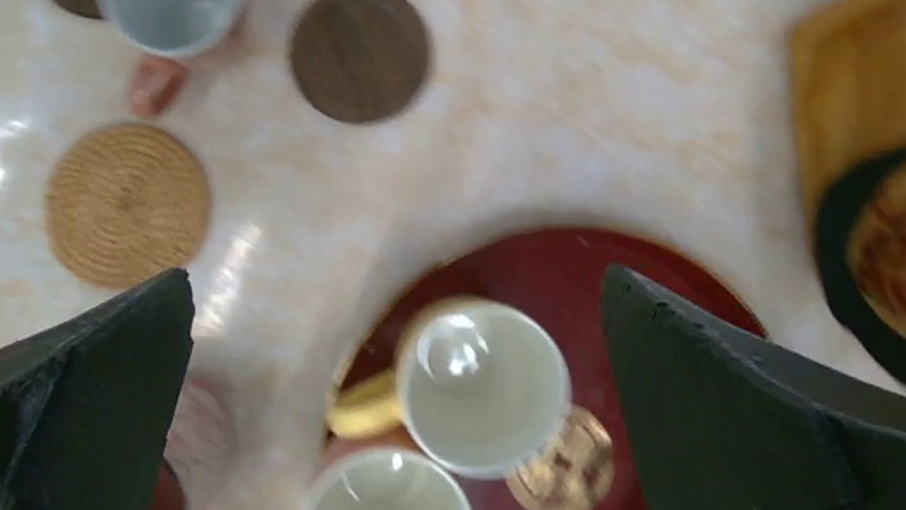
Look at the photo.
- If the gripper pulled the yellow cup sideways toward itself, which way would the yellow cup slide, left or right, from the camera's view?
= left
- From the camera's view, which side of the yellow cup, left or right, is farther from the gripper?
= right
